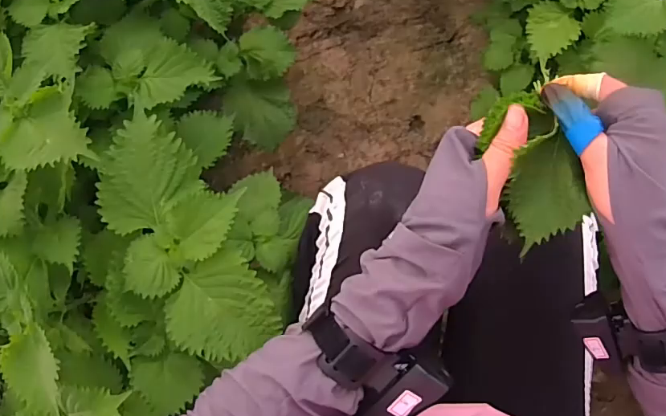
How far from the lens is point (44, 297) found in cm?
37.3

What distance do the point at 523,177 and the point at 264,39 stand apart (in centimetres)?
42.8

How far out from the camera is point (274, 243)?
0.532 m

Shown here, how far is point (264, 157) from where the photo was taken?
2.732 feet

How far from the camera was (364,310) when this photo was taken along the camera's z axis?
0.982 ft

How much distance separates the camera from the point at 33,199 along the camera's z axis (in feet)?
1.338

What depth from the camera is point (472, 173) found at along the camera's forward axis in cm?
29.1

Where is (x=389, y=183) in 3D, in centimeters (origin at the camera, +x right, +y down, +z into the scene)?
(4.9, -2.1, 42.8)

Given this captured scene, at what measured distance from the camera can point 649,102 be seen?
257 millimetres

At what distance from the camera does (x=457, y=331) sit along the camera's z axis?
49.6 cm

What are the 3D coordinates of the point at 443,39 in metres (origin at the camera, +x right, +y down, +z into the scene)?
(0.195, -0.307, 0.847)

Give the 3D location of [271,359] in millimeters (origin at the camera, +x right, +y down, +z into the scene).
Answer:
(-43, 101, 321)

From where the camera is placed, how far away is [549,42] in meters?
0.525
